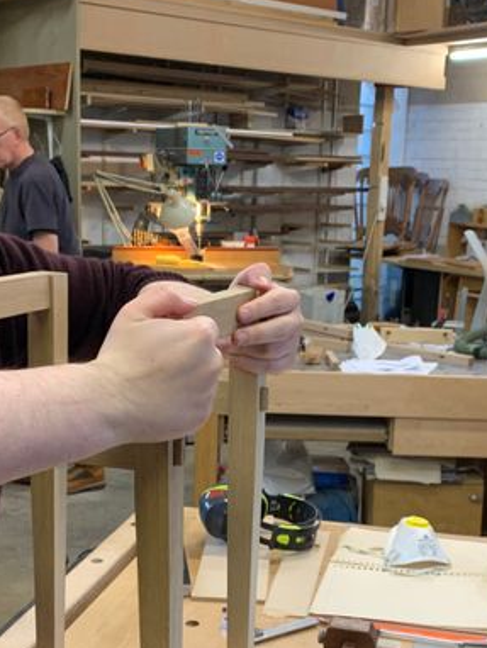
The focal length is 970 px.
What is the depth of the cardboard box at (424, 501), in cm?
307.2
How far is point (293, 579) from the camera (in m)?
1.62
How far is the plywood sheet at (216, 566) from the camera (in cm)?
163.9
